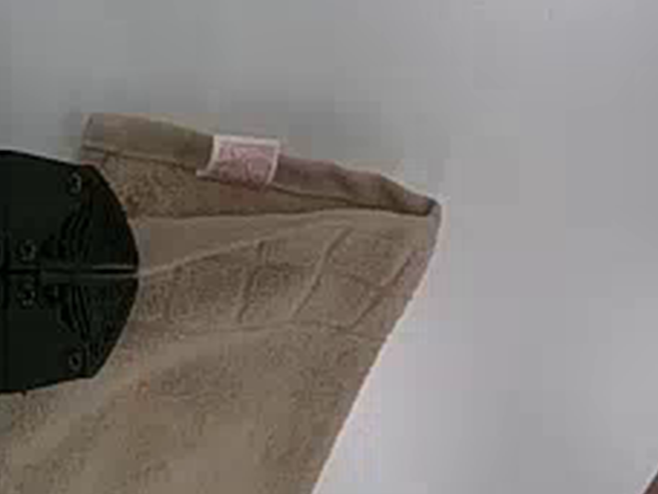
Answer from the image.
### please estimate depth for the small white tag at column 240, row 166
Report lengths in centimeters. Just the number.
24.1

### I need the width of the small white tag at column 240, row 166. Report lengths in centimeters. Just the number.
1.8

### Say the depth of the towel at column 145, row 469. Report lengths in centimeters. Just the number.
29.1

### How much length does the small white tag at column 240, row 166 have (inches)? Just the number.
1.0

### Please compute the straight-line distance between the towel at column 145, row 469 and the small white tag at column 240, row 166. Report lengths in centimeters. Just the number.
15.2

